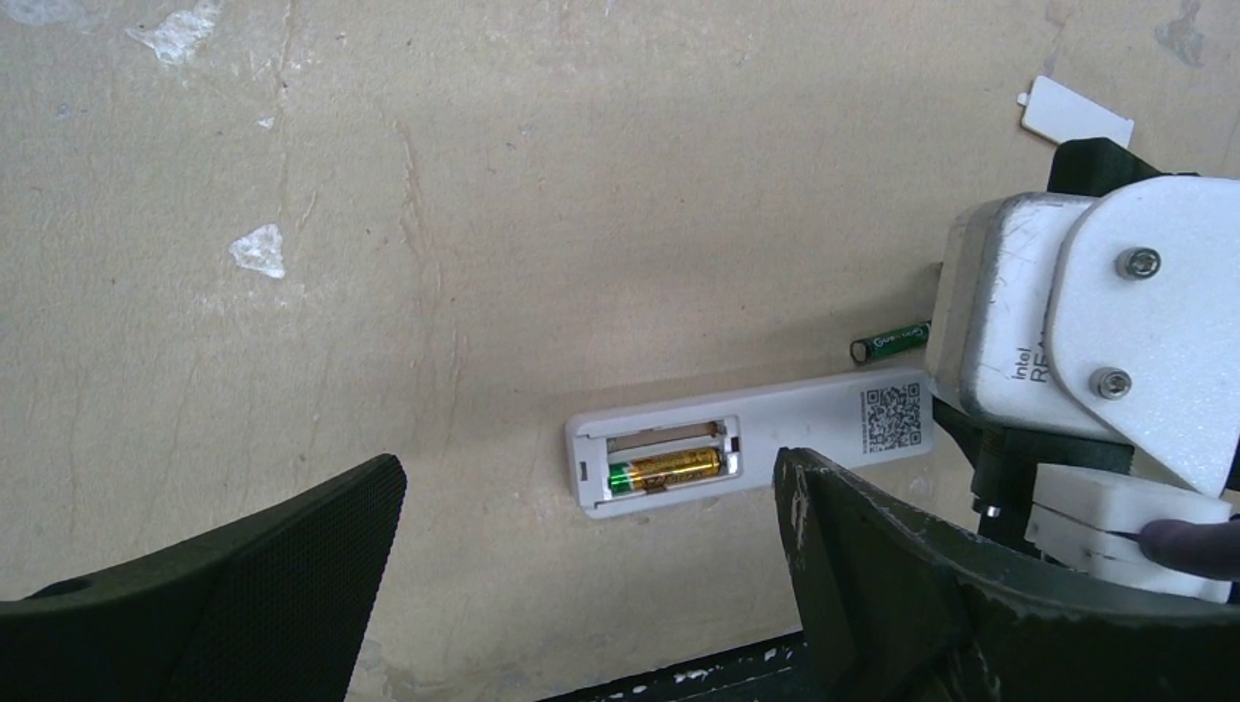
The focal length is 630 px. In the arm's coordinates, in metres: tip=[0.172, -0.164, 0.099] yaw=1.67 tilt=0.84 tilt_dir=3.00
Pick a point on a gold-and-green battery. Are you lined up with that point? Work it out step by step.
Gold-and-green battery: pixel (648, 474)
Going straight down, the gripper lands at: (545, 414)
Offset right in the picture ≈ 0.037 m
Offset up in the picture ≈ -0.022 m
Picture right, in the arm's axes = (cos(yaw), sin(yaw)) = (cos(1.67), sin(1.67)) = (-0.099, 0.995)
Picture up, in the arm's axes = (-sin(yaw), cos(yaw)) = (-0.995, -0.099)
Move = offset right × picture right + offset up × picture up = 0.037 × (-0.099, 0.995) + (-0.022) × (-0.995, -0.099) = (0.018, 0.039) m
Goal = tip + move = (0.172, -0.164) + (0.018, 0.039) = (0.190, -0.125) m
Length of the move = √(0.018² + 0.039²) = 0.043 m
Lined up (within 0.02 m)? 0.043 ≥ 0.02, so no
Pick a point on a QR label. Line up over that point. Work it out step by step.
QR label: pixel (889, 402)
Going straight down, the gripper lands at: (545, 414)
Offset right in the picture ≈ 0.133 m
Offset up in the picture ≈ 0.003 m
Picture right, in the arm's axes = (cos(yaw), sin(yaw)) = (cos(1.67), sin(1.67)) = (-0.099, 0.995)
Picture up, in the arm's axes = (-sin(yaw), cos(yaw)) = (-0.995, -0.099)
Move = offset right × picture right + offset up × picture up = 0.133 × (-0.099, 0.995) + 0.003 × (-0.995, -0.099) = (-0.016, 0.132) m
Goal = tip + move = (0.172, -0.164) + (-0.016, 0.132) = (0.156, -0.032) m
Length of the move = √((-0.016)² + 0.132²) = 0.133 m
Lined up before the move (within 0.02 m)? 0.133 ≥ 0.02, so no
